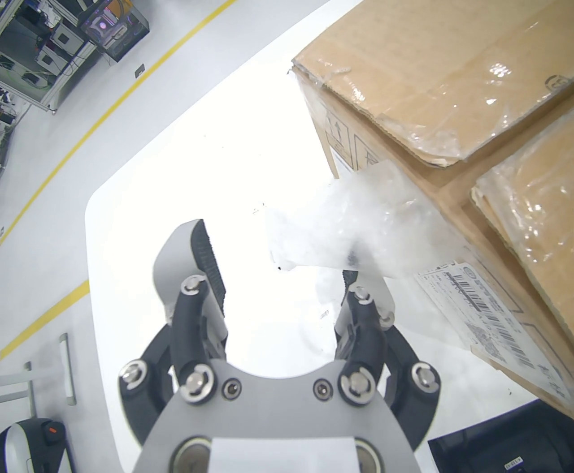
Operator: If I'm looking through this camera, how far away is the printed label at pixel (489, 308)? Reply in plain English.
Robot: Relative to the camera, the printed label at pixel (489, 308) sits at a depth of 10.1 centimeters.
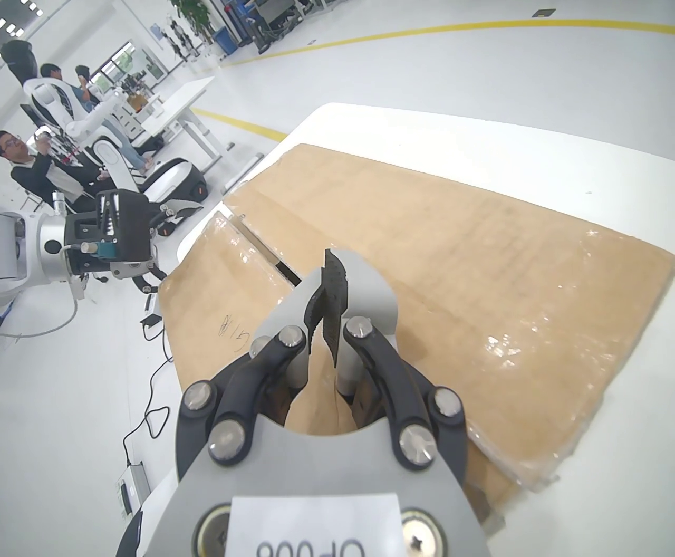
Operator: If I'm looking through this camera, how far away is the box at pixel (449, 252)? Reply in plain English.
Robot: Relative to the camera, the box at pixel (449, 252) sits at a depth of 13.8 centimeters.
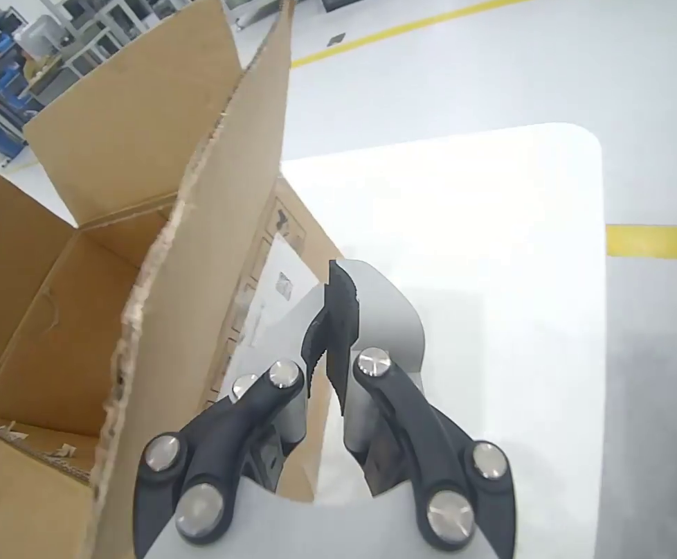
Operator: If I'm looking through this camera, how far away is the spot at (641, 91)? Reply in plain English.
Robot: Relative to the camera, the spot at (641, 91) sits at a depth of 104.0 centimeters.
